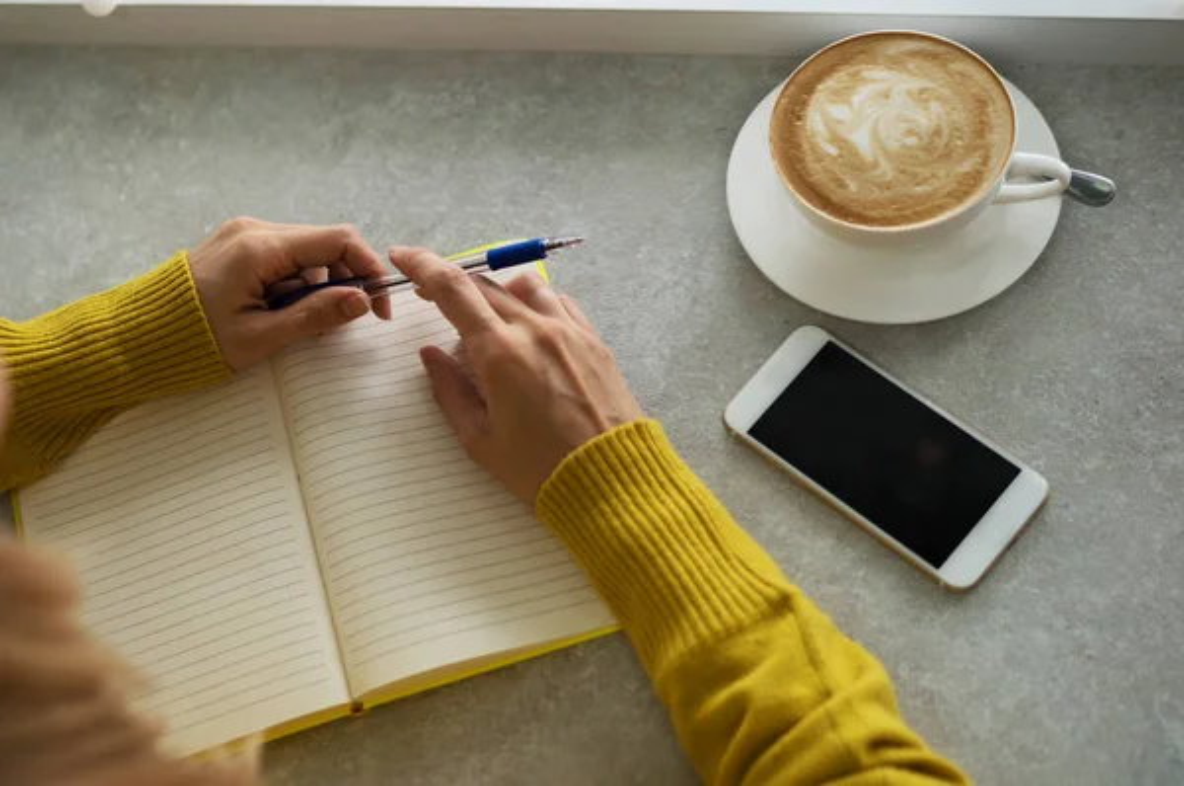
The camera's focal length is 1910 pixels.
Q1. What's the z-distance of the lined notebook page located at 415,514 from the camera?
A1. Approximately 0.845 meters.

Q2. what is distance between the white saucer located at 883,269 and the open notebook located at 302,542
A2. Somewhere around 0.289 meters.

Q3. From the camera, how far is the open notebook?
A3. 0.846 meters from the camera.

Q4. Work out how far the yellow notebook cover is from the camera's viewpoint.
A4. I'd estimate 0.821 meters.

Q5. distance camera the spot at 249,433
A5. About 0.869 meters from the camera.

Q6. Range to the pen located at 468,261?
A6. 0.875 meters.

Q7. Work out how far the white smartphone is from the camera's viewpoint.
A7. Around 0.842 meters.

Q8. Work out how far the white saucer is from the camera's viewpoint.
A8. 0.873 meters from the camera.

